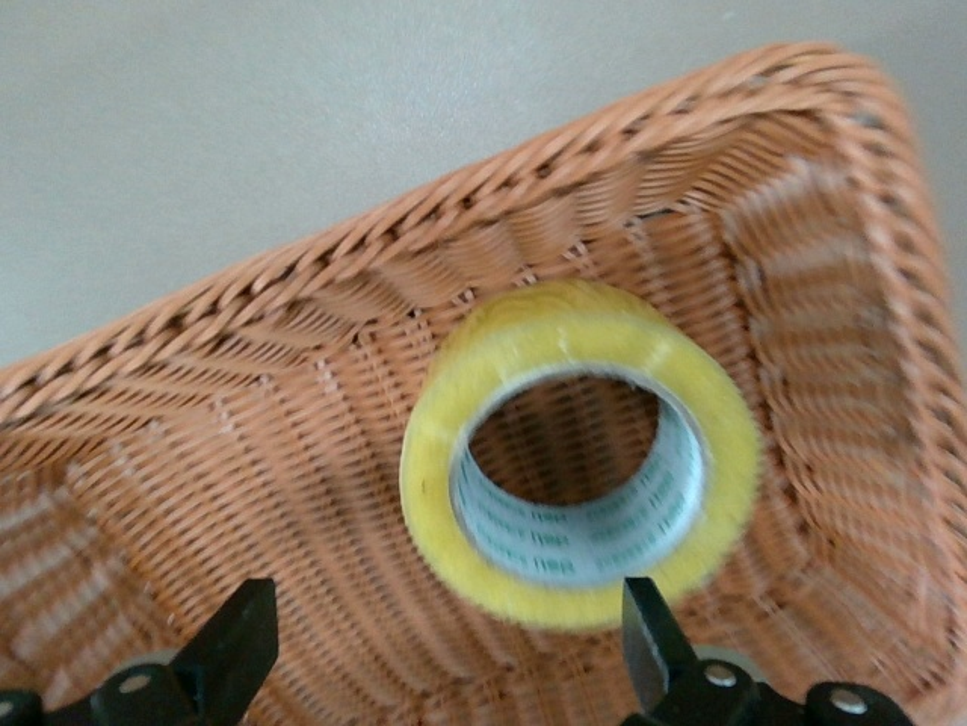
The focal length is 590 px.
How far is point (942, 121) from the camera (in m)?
0.204
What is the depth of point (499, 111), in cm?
20.2
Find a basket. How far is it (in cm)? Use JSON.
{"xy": [203, 445], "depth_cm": 23.2}
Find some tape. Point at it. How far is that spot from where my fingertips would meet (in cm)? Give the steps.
Where the fingertips would meet: at (451, 591), depth ≈ 16.4 cm
Tape: at (546, 566), depth ≈ 20.3 cm
Forward = object depth − fingertip depth = 20.3 − 16.4 = 3.9 cm
Right of the fingertips ≈ 3.0 cm
Down from the fingertips ≈ 0.6 cm
Distance = √(forward² + right² + down²) = √(3.9² + 3.0² + 0.6²) = 5.0 cm
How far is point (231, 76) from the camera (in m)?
0.198
